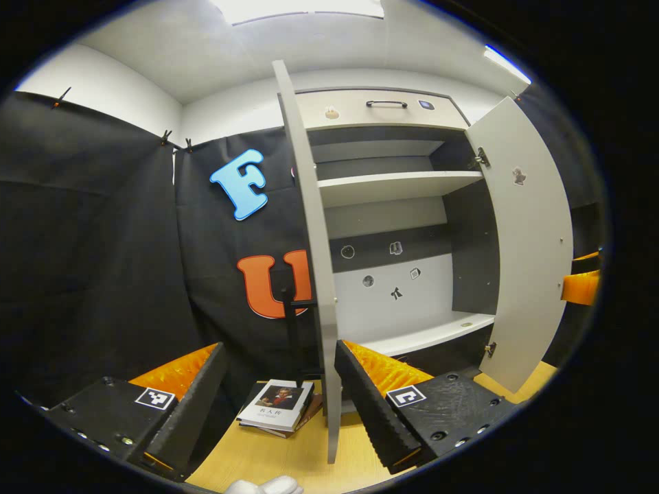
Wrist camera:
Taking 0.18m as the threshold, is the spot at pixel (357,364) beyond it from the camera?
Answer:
no
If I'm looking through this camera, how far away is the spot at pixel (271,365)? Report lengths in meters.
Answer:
0.805m
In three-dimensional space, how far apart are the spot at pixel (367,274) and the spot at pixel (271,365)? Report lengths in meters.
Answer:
0.619m
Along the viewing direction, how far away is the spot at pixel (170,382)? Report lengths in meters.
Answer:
0.065m
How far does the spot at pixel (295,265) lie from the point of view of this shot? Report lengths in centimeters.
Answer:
82.0cm
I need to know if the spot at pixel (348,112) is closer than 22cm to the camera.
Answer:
no
